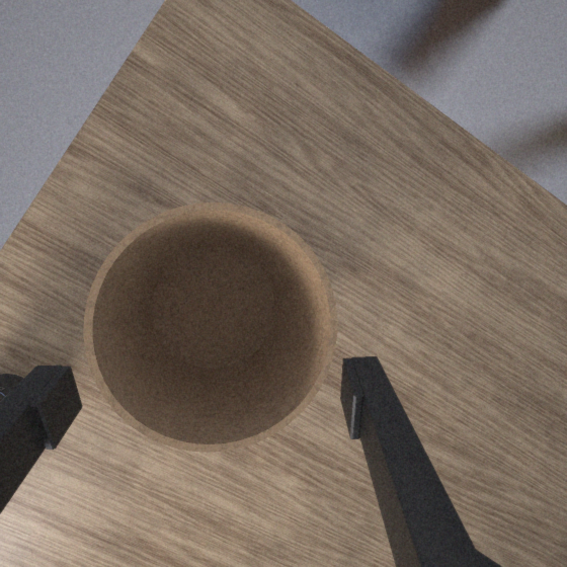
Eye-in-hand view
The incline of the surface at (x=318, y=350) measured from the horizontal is 90 degrees.
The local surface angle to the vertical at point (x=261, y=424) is 0 degrees.
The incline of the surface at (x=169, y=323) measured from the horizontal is 0 degrees.
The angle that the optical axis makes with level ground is 79 degrees.
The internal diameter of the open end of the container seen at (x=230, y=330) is 0.12m.
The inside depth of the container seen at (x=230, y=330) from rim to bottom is 0.15m.
